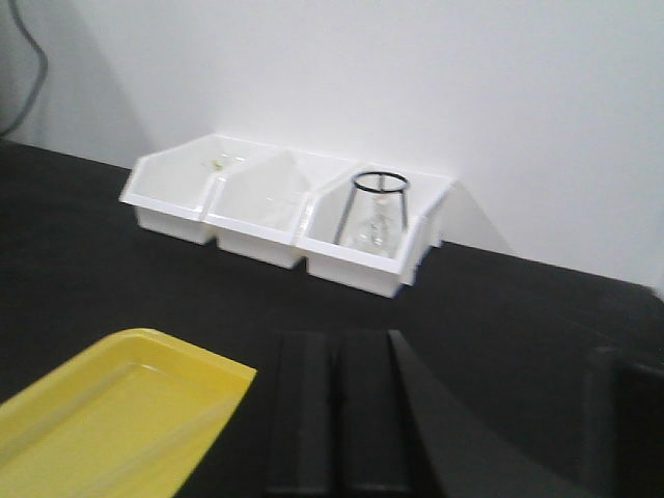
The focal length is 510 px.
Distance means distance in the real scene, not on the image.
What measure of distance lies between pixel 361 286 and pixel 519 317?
0.672 feet

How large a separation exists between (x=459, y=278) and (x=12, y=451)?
0.56m

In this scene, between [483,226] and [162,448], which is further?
[483,226]

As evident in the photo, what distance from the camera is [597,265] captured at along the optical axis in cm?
76.1

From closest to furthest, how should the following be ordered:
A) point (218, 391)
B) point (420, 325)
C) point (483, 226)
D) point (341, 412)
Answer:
point (341, 412), point (218, 391), point (420, 325), point (483, 226)

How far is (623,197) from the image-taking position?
0.71m

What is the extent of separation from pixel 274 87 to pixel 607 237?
0.58m

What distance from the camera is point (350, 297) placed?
683 mm

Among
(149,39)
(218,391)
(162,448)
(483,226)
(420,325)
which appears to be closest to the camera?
(162,448)

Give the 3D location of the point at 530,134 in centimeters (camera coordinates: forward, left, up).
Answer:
(73.3, -28.2, 13.9)

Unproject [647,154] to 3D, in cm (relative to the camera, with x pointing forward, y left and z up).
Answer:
(67.8, -41.3, 10.3)

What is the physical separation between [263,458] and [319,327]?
1.799ft

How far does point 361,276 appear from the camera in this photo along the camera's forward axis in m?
0.69

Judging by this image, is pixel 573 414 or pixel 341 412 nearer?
pixel 341 412

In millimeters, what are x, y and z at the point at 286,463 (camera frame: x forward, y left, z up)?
(74, 6, -33)

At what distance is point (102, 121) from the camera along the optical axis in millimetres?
1107

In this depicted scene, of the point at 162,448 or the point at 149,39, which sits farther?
the point at 149,39

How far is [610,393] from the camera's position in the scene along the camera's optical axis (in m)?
0.54

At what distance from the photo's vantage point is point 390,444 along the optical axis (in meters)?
0.08

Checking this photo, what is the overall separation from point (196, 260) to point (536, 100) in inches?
21.05

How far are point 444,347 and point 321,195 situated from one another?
0.866ft

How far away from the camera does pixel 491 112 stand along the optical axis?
0.74m

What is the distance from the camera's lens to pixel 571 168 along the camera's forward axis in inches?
28.63
